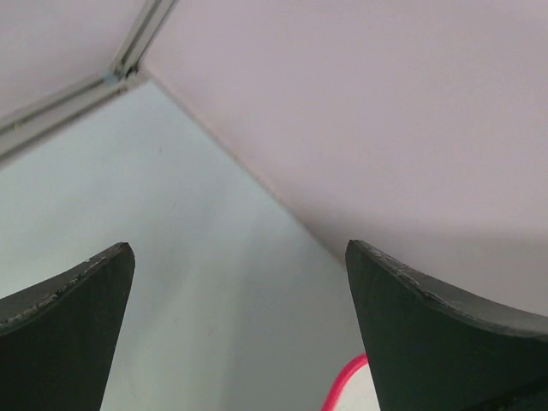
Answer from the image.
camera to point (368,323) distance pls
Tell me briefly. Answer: Estimated at 5.0 inches.
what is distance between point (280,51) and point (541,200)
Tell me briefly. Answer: approx 17.7 inches
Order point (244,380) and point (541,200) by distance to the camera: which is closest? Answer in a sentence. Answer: It's point (244,380).
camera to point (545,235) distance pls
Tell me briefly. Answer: Roughly 24.0 inches.
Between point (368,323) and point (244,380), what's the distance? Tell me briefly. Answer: 14.7 inches or so.
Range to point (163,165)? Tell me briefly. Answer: 20.8 inches or so.
